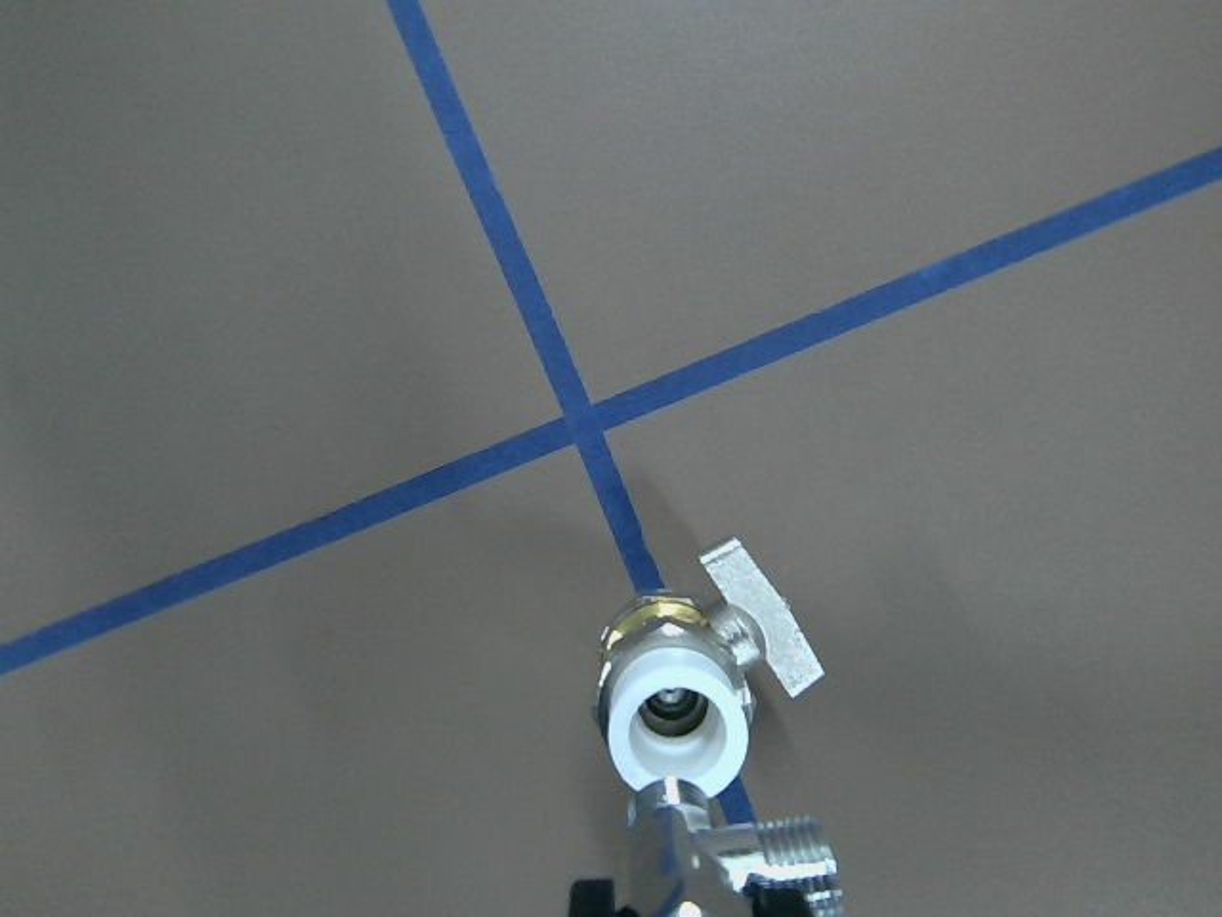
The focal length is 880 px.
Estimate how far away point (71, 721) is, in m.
0.315
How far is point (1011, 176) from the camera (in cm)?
29.0
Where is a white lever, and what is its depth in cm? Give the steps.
Position in the image: (764, 619)
Opposite edges: (719, 546), (812, 684)
Apparent size = √((812 − 719)² + (684 − 546)²) = 166 px
Actual size ≈ 4.9 cm
Depth = focal length × actual size ÷ apparent size = 880 × 4.9 ÷ 166 = 26.0 cm
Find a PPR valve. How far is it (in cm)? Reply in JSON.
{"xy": [673, 713], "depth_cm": 23.2}
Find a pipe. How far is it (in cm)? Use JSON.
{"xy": [736, 862], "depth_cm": 15.9}
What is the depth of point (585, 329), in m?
0.299
